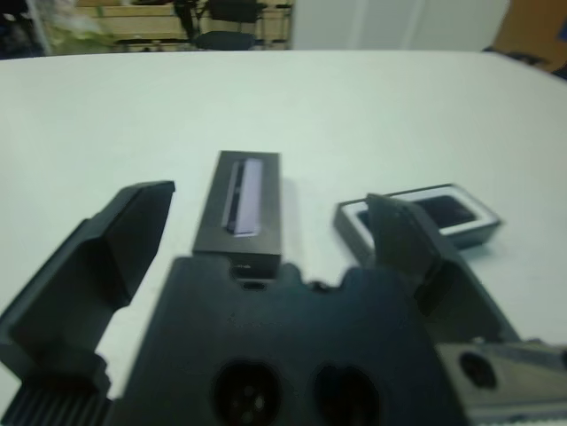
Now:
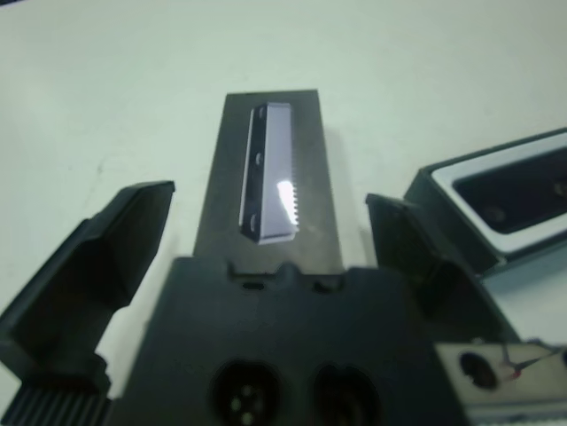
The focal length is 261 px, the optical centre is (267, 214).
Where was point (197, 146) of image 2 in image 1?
[196, 183]
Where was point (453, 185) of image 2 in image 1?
[356, 215]
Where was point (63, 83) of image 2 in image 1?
[94, 131]
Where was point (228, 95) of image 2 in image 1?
[221, 151]
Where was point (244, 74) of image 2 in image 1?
[233, 139]
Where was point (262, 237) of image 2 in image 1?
[237, 231]
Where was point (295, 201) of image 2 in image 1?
[259, 215]
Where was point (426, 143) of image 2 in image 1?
[352, 193]
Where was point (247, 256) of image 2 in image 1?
[227, 239]
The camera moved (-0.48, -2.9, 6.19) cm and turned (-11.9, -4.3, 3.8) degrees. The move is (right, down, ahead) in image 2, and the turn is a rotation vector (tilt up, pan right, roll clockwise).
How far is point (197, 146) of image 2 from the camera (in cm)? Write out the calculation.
Match in image 1: (196, 183)
Lens distortion: small
Corrected for the turn = (196, 183) rotated by (11.9, 4.3, -3.8) degrees = (210, 131)
Disparity in y = 131 - 146 = -15 px
Pixels from centre = 131 - 214 = -83 px
Depth = (focal length * move down - pixels from centre * move ahead) / disparity = (261 * (-2.9) - (-83) * 6.19) / (-15) = (-756.9 - (-513.77)) / (-15) = -243.13 / (-15) = 16.2 cm
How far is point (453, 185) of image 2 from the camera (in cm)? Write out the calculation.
Match in image 1: (356, 215)
Lens distortion: small
Corrected for the turn = (356, 215) rotated by (11.9, 4.3, -3.8) degrees = (379, 152)
Disparity in x = 379 - 453 = -74 px
Pixels from centre = 379 - 267 = 112 px
Depth = (focal length * move right - pixels from centre * move ahead) / disparity = (261 * (-0.48) - 112 * 6.19) / (-74) = (-125.28 - 693.28) / (-74) = -818.56 / (-74) = 11.1 cm
